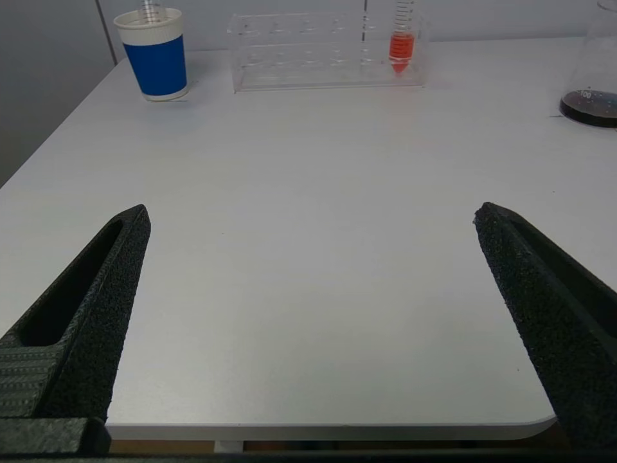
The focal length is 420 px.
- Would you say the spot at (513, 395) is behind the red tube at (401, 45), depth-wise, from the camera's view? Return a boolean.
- false
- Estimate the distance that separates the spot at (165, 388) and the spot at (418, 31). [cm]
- 50.0 centimetres or so.
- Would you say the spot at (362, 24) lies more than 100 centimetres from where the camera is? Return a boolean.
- false
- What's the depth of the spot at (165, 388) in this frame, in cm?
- Somewhere near 23.0 centimetres.
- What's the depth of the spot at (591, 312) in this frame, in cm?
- I'd estimate 8.7 centimetres.
